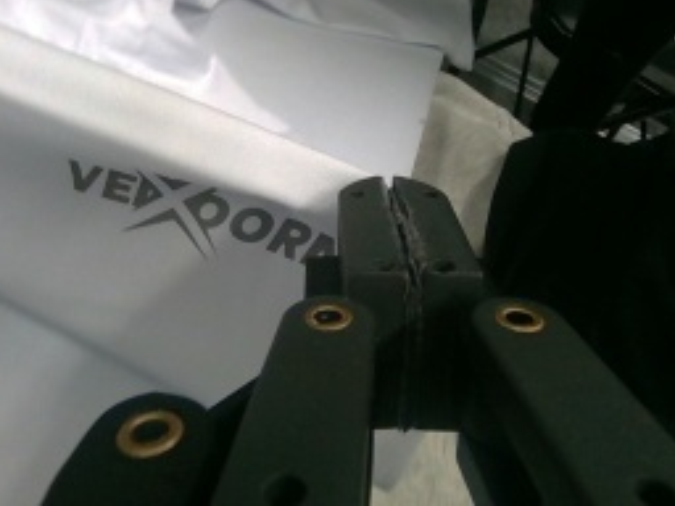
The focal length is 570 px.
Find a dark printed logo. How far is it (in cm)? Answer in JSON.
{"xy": [188, 206], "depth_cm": 14.2}
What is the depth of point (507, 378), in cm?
6.2
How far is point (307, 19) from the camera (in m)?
0.270
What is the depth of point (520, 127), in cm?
42.4
